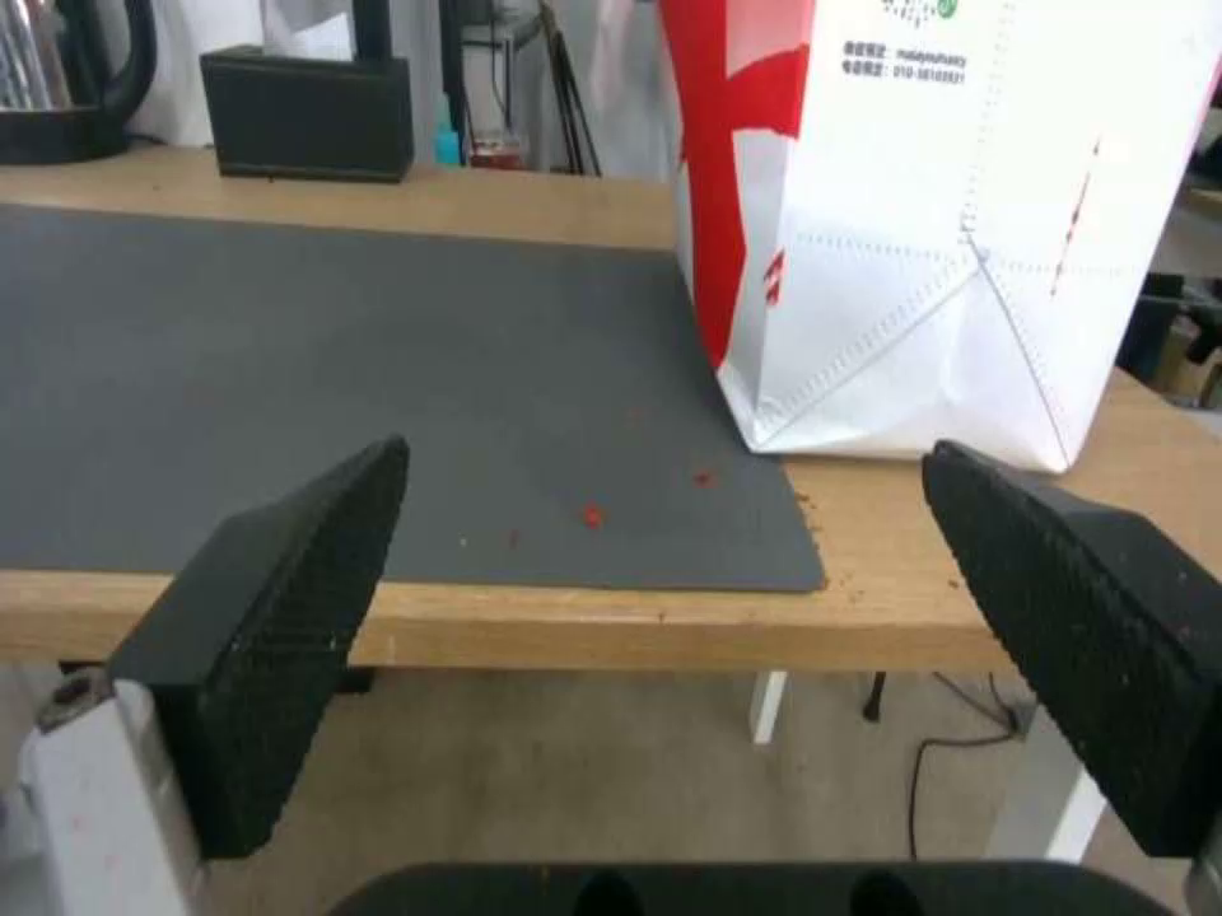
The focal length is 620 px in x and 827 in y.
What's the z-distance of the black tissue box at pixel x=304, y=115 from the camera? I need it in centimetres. 68.9 centimetres
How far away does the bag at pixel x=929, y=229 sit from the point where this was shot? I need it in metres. 0.298 metres
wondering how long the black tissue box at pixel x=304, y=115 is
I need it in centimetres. 21.5 centimetres
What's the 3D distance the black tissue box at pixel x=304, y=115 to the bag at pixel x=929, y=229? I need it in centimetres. 66.9 centimetres
